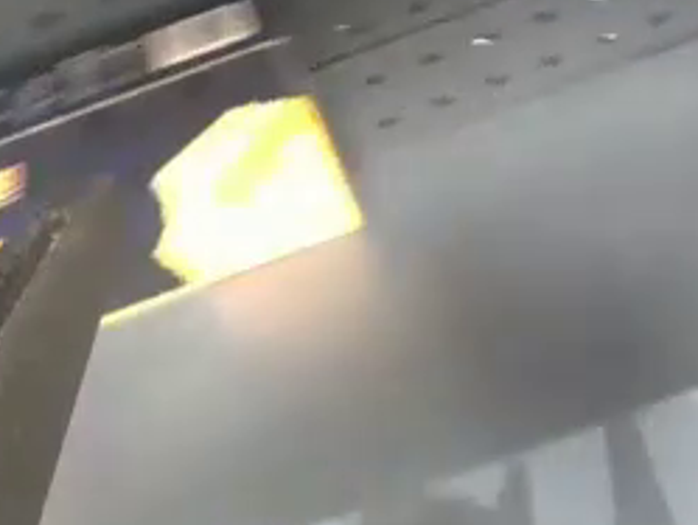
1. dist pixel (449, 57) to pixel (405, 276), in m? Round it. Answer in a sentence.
Pixel (449, 57) and pixel (405, 276) are 0.09 metres apart.
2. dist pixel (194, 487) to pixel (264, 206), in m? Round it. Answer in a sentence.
Pixel (194, 487) and pixel (264, 206) are 0.11 metres apart.
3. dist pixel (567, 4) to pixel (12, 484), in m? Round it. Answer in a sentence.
Pixel (567, 4) and pixel (12, 484) are 0.33 metres apart.
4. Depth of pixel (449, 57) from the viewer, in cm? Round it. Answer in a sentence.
The distance from the camera to pixel (449, 57) is 37 centimetres.
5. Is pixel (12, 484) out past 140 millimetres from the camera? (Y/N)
N
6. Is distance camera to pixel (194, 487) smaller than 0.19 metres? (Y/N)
N
